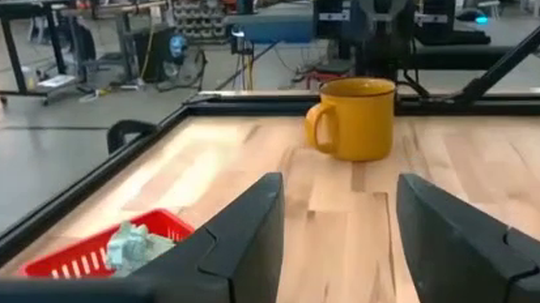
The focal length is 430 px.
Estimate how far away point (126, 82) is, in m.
3.85
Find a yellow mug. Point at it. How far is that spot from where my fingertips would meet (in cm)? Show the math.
Where the fingertips would meet: at (342, 191), depth ≈ 11.0 cm
Yellow mug: at (354, 119), depth ≈ 56.8 cm
Forward = object depth - fingertip depth = 56.8 - 11.0 = 45.8 cm
Right of the fingertips ≈ 5.9 cm
Down from the fingertips ≈ -1.7 cm
Distance = √(forward² + right² + down²) = √(45.8² + 5.9² + (-1.7)²) = 46.2 cm
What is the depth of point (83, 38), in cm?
401.4
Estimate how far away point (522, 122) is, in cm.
69.4
